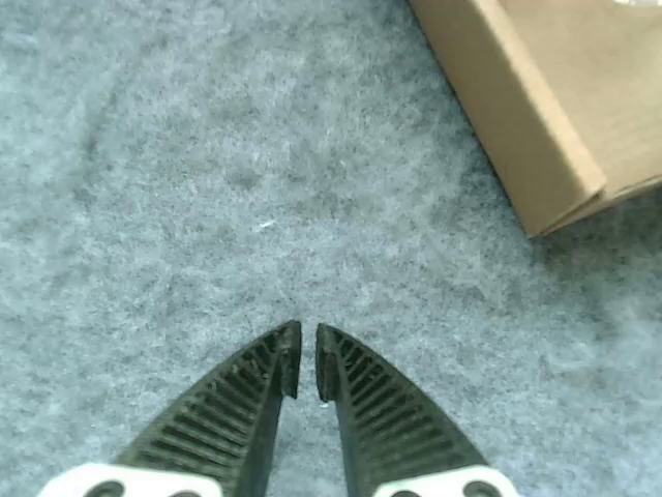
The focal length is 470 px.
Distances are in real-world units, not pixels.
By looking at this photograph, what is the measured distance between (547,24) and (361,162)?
0.248 feet

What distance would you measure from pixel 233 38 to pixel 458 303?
11.7 centimetres

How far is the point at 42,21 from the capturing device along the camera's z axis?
0.17m

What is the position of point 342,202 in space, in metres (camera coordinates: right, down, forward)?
(0.000, -0.015, 0.150)

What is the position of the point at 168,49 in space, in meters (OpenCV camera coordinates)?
(-0.061, -0.070, 0.164)

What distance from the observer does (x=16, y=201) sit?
0.520ft

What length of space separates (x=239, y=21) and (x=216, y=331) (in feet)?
0.35

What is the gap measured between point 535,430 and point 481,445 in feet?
0.05

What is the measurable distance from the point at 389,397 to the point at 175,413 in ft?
0.14

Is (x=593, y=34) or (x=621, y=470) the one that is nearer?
(x=621, y=470)

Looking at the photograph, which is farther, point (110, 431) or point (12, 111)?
point (12, 111)

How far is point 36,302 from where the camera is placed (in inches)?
5.99

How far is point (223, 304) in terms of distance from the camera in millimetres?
147

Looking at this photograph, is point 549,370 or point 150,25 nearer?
point 549,370

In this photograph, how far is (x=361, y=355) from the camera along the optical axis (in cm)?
11.3

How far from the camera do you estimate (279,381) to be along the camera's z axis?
111mm

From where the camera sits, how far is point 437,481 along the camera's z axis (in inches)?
2.92

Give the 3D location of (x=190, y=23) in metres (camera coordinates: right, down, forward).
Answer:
(-0.054, -0.079, 0.165)

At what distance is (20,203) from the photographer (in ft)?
0.52

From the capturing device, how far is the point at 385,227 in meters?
0.15

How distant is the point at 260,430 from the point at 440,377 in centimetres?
6.4
